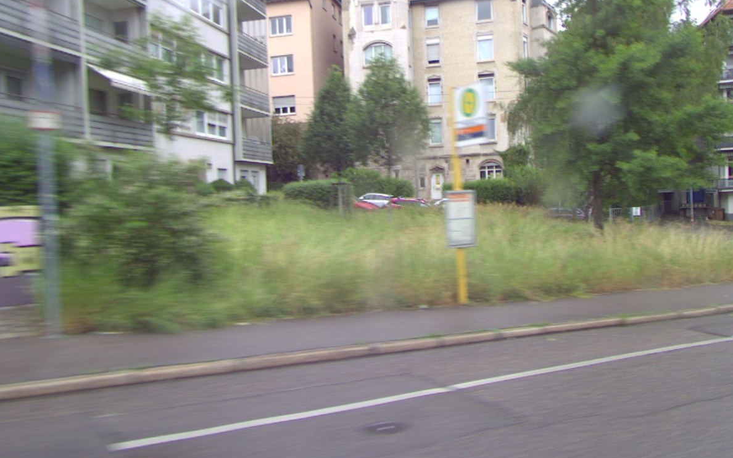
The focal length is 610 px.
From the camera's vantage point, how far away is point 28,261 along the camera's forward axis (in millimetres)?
7777

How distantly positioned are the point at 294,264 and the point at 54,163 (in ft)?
12.2

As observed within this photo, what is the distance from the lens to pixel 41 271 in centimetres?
751

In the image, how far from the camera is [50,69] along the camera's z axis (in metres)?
20.8

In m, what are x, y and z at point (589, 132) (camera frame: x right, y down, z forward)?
(6.29, -2.64, 17.05)

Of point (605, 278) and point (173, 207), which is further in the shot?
point (605, 278)

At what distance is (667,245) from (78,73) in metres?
18.8

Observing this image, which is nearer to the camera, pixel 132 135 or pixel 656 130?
pixel 656 130

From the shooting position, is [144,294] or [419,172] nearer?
[144,294]

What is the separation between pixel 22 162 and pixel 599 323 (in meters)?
8.37

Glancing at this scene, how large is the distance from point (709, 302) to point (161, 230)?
30.2ft

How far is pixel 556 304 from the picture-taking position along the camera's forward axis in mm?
10001

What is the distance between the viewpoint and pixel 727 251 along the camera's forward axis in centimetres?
1485

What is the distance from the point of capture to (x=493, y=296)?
10370 mm

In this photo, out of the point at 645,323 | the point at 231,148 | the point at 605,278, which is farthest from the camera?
the point at 231,148

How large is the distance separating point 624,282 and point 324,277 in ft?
21.9

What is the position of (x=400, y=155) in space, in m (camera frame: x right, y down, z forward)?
(1.03, -2.19, 18.50)

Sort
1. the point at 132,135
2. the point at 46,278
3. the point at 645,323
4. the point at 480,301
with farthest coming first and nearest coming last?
the point at 132,135 → the point at 480,301 → the point at 645,323 → the point at 46,278

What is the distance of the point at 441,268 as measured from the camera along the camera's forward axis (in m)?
10.0

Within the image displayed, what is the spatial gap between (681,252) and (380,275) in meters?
8.34

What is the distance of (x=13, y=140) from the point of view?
829cm

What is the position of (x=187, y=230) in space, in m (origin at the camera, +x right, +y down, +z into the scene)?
(-2.56, 0.03, 8.74)

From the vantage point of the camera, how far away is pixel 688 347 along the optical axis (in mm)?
7282
